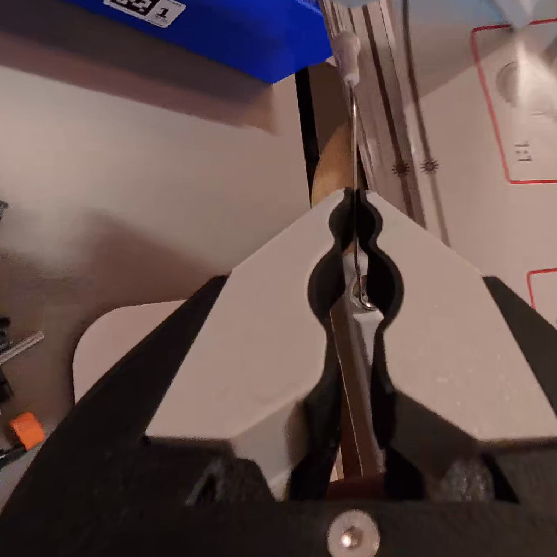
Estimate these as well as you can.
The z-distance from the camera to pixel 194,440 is 69 millimeters.
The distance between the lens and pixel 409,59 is 149 millimeters.
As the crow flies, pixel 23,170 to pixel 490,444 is 266 millimeters.
